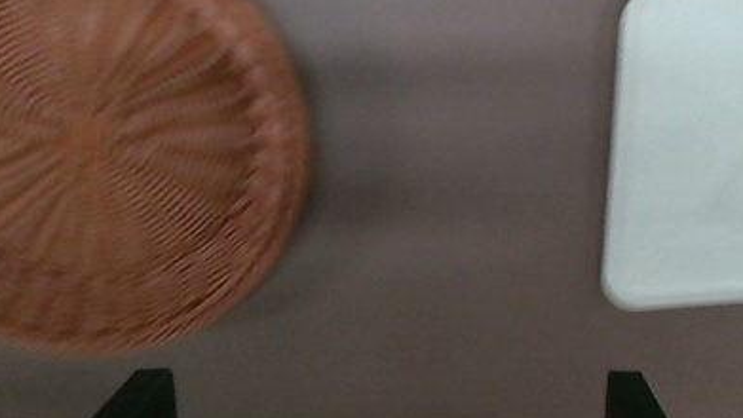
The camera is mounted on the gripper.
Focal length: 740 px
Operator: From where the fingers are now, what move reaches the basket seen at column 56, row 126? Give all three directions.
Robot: 25.3 cm left; 1.0 cm up; 33.9 cm forward.
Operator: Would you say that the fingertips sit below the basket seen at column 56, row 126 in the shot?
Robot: Yes.
